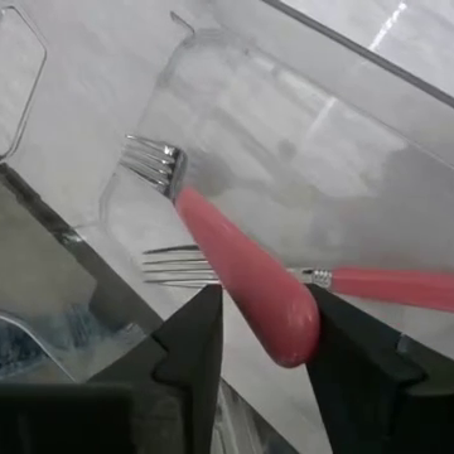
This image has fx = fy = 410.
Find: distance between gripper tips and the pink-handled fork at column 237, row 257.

13 mm

